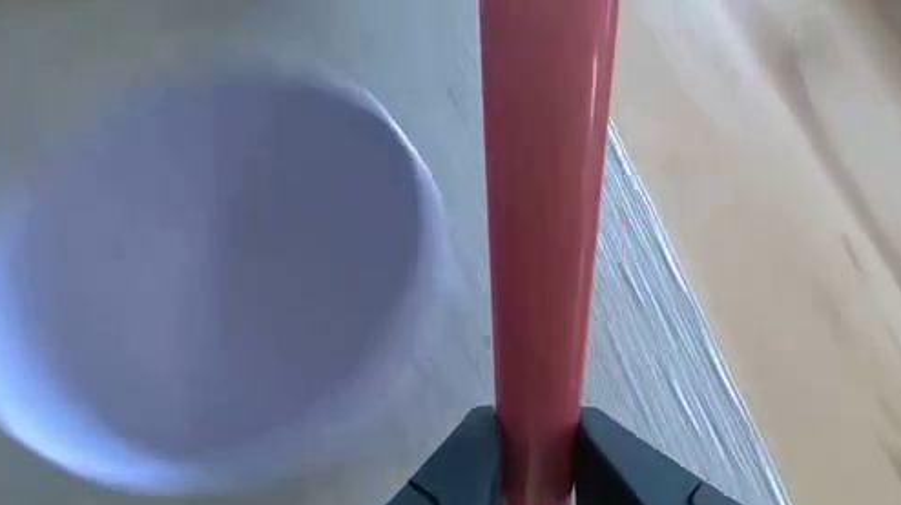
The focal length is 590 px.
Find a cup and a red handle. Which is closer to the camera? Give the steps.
Cup: at (190, 281), depth ≈ 25.0 cm
Red handle: at (546, 37), depth ≈ 6.4 cm
Compare the depths: 6.4 < 25.0
Closer to the camera: red handle
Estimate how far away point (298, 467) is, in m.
0.24
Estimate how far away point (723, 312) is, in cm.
25.8
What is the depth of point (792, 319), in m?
0.26
